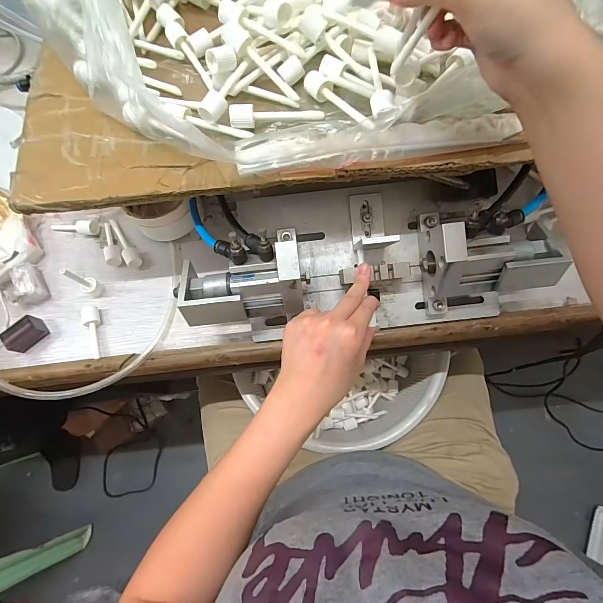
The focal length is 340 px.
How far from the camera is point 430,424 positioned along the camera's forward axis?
1.731ft

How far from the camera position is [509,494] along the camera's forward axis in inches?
18.53

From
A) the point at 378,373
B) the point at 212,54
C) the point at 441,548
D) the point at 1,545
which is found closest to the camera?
the point at 441,548

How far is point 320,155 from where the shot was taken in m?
0.284

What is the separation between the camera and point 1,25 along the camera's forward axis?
521 millimetres

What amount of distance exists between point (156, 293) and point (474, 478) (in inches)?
19.00

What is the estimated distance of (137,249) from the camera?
1.460 ft

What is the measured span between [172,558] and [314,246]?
1.009ft

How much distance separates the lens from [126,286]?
432 mm

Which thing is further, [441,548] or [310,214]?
[310,214]

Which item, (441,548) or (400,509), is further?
(400,509)

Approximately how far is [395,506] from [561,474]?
0.933 metres

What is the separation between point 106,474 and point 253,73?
1150mm

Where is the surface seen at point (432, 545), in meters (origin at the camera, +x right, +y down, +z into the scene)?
(0.084, 0.157, 0.221)

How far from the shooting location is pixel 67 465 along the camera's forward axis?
1.015 m

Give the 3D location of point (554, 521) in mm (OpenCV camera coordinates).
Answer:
(679, 589, 921)

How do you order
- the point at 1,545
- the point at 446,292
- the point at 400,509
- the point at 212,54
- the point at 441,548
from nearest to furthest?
1. the point at 441,548
2. the point at 400,509
3. the point at 212,54
4. the point at 446,292
5. the point at 1,545

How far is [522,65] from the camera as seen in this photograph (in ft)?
0.657

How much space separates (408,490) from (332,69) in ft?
1.250

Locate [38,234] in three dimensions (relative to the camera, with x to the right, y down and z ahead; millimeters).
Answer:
(-351, -89, 459)

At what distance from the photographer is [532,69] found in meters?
0.197

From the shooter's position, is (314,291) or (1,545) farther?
(1,545)

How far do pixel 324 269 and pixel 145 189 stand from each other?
0.639 feet
